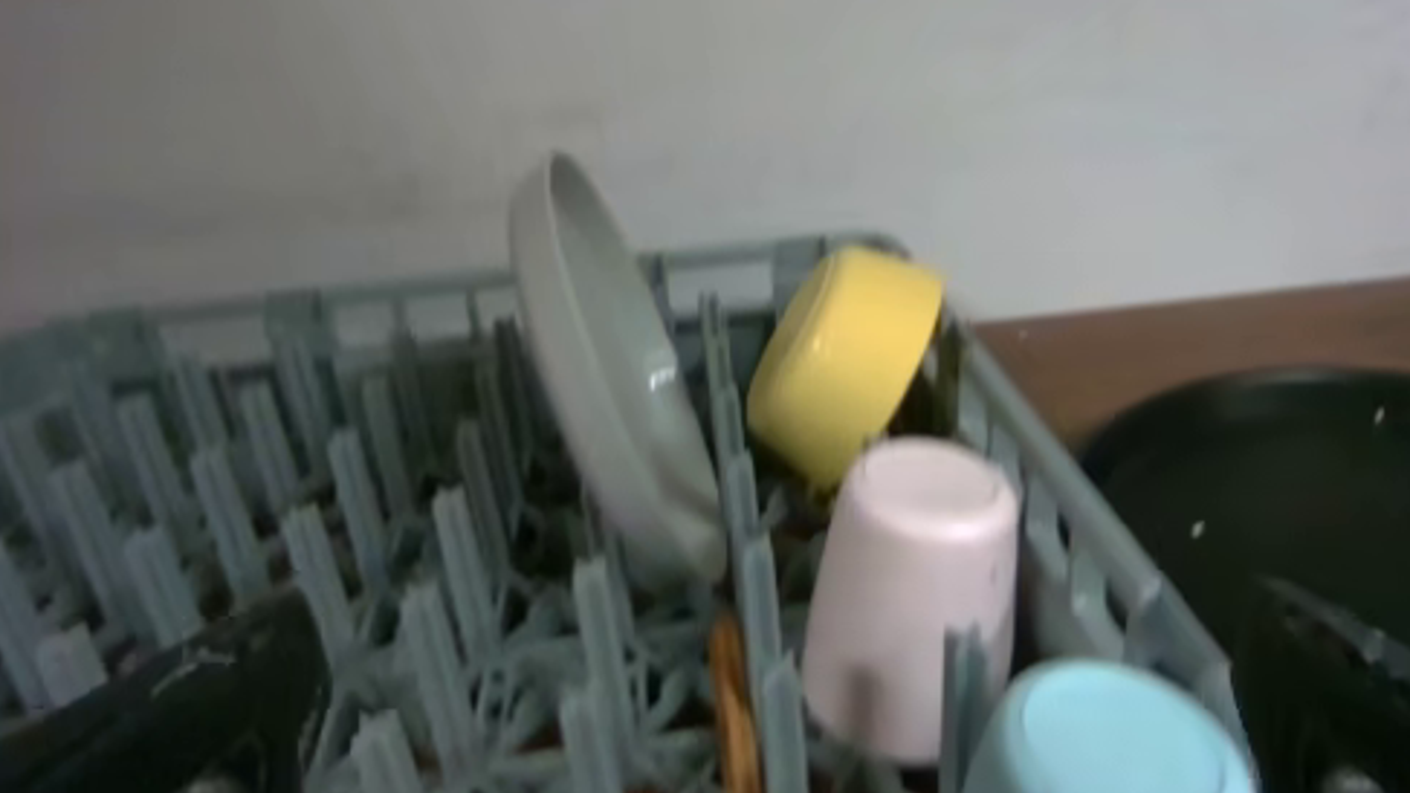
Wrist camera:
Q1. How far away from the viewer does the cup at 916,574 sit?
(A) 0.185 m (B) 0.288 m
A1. B

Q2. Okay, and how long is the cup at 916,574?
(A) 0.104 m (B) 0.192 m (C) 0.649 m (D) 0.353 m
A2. A

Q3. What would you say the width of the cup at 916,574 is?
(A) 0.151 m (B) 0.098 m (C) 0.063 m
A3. C

